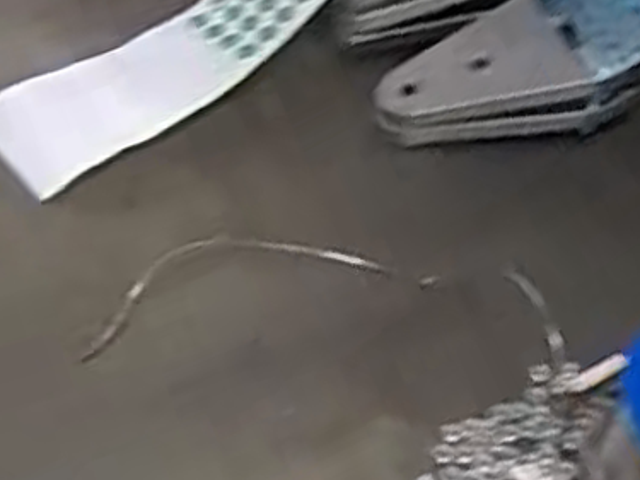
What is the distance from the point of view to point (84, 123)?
475 millimetres

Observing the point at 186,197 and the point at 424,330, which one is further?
the point at 186,197

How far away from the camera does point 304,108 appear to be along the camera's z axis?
0.516m

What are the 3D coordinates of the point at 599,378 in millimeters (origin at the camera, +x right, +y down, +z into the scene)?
(112, 55, 434)

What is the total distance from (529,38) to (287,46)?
11.5 cm

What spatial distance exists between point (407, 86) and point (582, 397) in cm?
16.2

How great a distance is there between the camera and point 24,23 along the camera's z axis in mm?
534

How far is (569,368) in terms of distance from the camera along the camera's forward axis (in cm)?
43.1

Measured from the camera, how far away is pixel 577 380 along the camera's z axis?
16.98 inches

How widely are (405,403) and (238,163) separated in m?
0.144

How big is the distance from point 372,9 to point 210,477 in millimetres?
241

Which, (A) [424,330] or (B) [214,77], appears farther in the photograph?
(B) [214,77]

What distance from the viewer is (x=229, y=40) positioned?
516 millimetres

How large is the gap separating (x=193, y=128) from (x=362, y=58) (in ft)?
0.308

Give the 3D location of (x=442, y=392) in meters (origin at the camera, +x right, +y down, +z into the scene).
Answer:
(0.047, 0.057, 0.417)

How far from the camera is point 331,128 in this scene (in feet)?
1.708

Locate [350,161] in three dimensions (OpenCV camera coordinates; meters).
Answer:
(0.015, -0.038, 0.522)

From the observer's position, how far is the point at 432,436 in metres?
0.410

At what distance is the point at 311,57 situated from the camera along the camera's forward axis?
519 millimetres

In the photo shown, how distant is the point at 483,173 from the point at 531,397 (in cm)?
14.4
